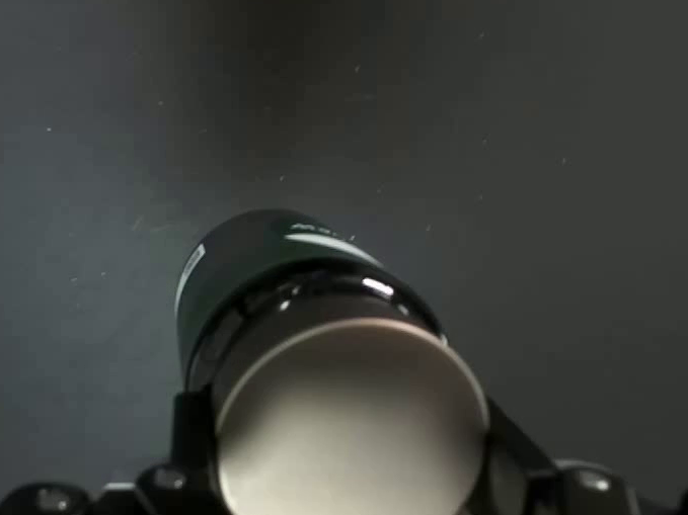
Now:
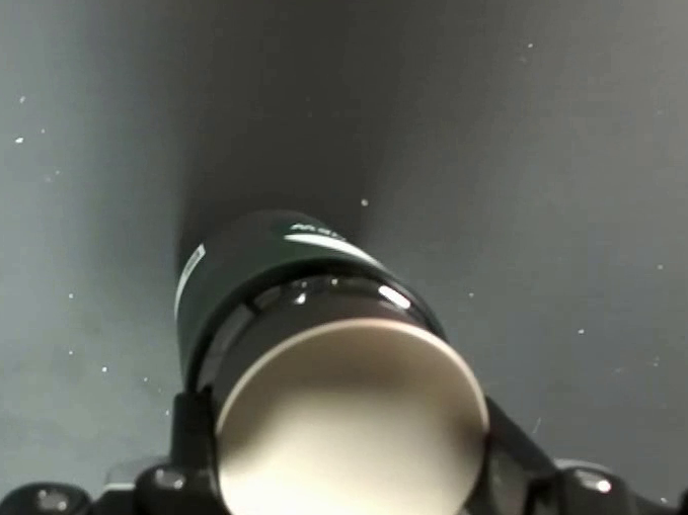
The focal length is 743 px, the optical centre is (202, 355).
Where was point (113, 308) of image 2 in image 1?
[159, 57]
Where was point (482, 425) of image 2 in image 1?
on the gripper
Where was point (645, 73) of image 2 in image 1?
out of view
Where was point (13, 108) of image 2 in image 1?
out of view
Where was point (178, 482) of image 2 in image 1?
on the gripper
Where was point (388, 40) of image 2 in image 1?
out of view
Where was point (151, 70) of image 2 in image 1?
out of view
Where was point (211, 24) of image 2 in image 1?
out of view
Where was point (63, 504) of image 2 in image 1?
on the gripper
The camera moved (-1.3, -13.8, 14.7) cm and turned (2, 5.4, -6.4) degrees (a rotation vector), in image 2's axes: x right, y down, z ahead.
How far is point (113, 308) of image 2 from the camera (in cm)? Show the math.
Match in image 1: (159, 57)
Lens distortion: small
Corrected for the turn = (159, 57) rotated by (-2, -5.4, 6.4) degrees = (121, 78)
Disparity in y = 78 - 308 = -230 px
Pixels from centre = 78 - 355 = -277 px
Depth = (focal length × move down - pixels from centre × move ahead) / disparity = (743 × (-13.8) - (-277) × 14.7) / (-230) = (-10253.4 - (-4071.9)) / (-230) = -6181.5 / (-230) = 26.9 cm
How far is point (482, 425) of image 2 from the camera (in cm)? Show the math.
Match in image 1: it moves with the camera, so can't triangulate
Depth ≈ 14.9 cm
